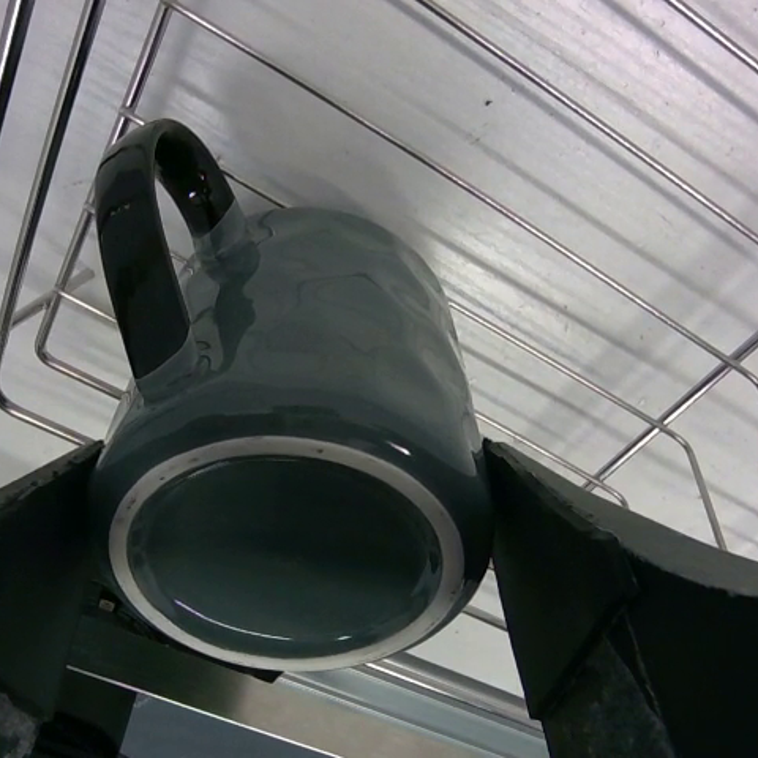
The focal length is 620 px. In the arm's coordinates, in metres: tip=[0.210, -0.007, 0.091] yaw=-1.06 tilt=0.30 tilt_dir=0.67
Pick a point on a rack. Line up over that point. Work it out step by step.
Rack: pixel (501, 59)
Going straight down, the gripper lands at: (290, 485)
Offset right in the picture ≈ 0.054 m
Offset up in the picture ≈ 0.088 m
Picture right, in the arm's axes = (cos(yaw), sin(yaw)) = (cos(-1.06), sin(-1.06)) = (0.489, -0.872)
Picture up, in the arm's axes = (-sin(yaw), cos(yaw)) = (0.872, 0.489)
Move = offset right × picture right + offset up × picture up = 0.054 × (0.489, -0.872) + 0.088 × (0.872, 0.489) = (0.103, -0.004) m
Goal = tip + move = (0.210, -0.007) + (0.103, -0.004) = (0.313, -0.011) m
Length of the move = √(0.103² + (-0.004)²) = 0.103 m
Already lined up (within 0.02 m)? 0.103 ≥ 0.02, so no
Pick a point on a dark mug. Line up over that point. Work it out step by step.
Dark mug: pixel (294, 517)
Going straight down, the gripper lands at: (290, 485)
Offset right in the picture ≈ 0.004 m
Offset up in the picture ≈ 0.017 m, after correcting for the viewing angle (in raw pixels, the point is below the landing spot)
Picture right, in the arm's axes = (cos(yaw), sin(yaw)) = (cos(-1.06), sin(-1.06)) = (0.489, -0.872)
Picture up, in the arm's axes = (-sin(yaw), cos(yaw)) = (0.872, 0.489)
Move = offset right × picture right + offset up × picture up = 0.004 × (0.489, -0.872) + 0.017 × (0.872, 0.489) = (0.017, 0.005) m
Goal = tip + move = (0.210, -0.007) + (0.017, 0.005) = (0.227, -0.002) m
Length of the move = √(0.017² + 0.005²) = 0.018 m
Already lined up (within 0.02 m)? 0.018 < 0.02, so yes
